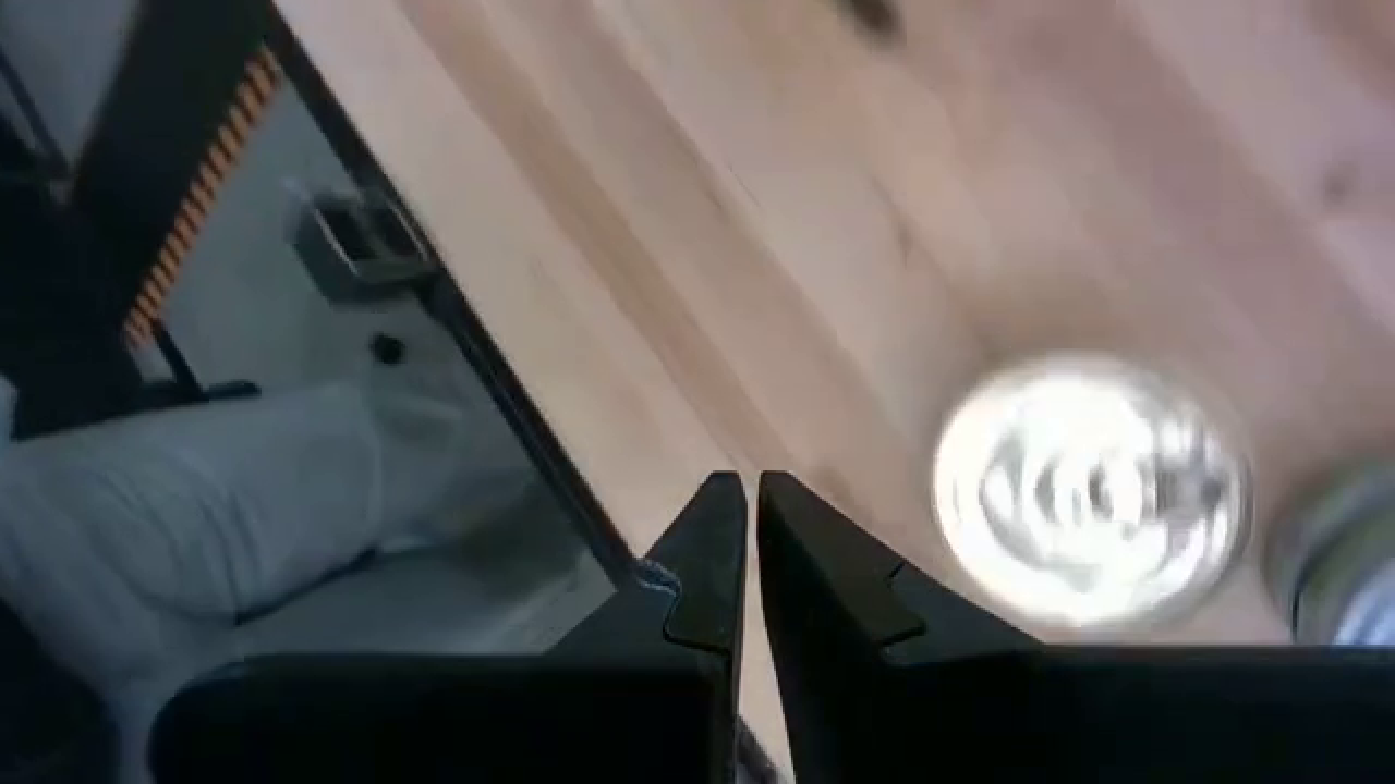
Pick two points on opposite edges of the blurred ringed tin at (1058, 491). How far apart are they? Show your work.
Real size ~ 9.7 cm
Edge pixels: (933, 491), (1245, 491)
Size in the image = 1245 - 933 = 312 px
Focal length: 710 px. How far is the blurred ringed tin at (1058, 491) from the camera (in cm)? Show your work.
Depth = focal length * real size / size in the image = 710 * 9.7 / 312 = 22.1 cm
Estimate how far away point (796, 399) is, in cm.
28.7
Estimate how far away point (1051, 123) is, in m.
0.228
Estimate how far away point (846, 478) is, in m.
0.284
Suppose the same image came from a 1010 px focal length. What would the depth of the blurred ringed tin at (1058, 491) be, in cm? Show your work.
Depth = focal length * real size / size in the image = 1010 * 9.7 / 312 = 31.4 cm
